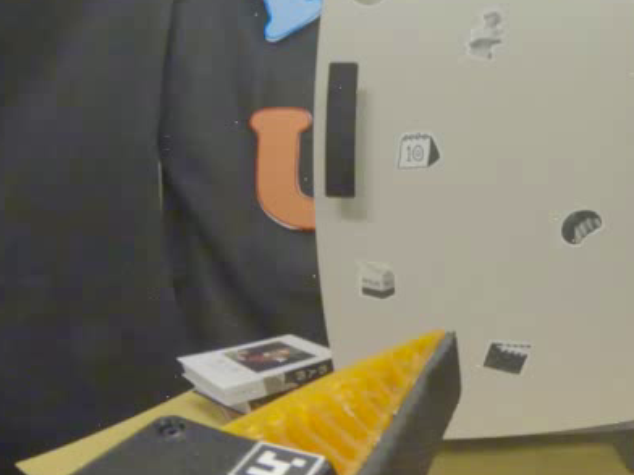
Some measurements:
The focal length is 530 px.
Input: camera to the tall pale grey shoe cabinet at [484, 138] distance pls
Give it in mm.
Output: 534 millimeters
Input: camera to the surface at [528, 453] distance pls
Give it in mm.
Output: 668 millimeters
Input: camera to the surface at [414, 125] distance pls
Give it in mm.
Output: 561 millimeters
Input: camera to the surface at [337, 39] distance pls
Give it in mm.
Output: 579 millimeters
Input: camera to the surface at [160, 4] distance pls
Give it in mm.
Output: 1258 millimeters
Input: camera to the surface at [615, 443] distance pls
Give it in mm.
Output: 624 millimeters
